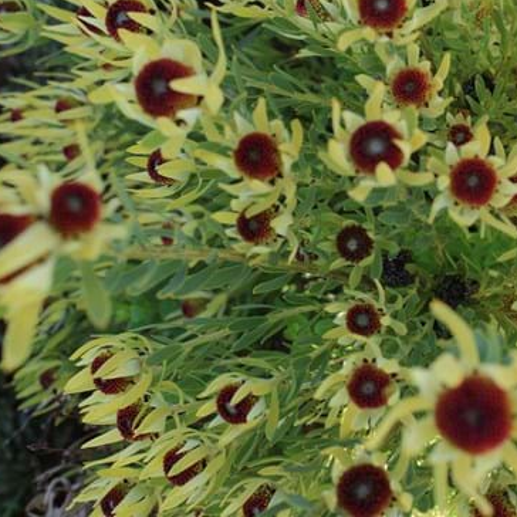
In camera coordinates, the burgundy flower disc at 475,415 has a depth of 23.5 centimetres.
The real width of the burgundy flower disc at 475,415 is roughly 1.5 centimetres.
